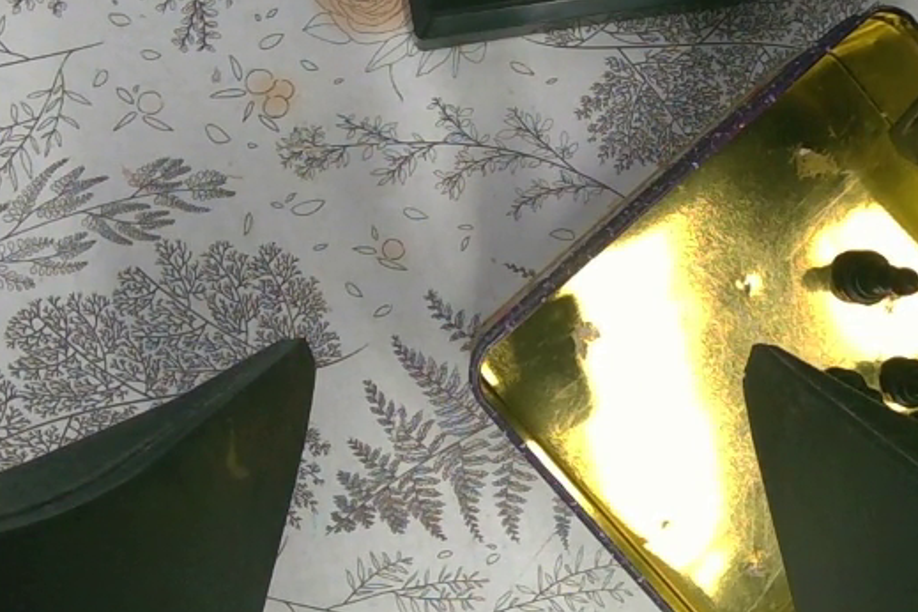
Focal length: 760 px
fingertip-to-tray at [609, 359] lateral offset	Right 2.5 cm
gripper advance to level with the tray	6.3 cm
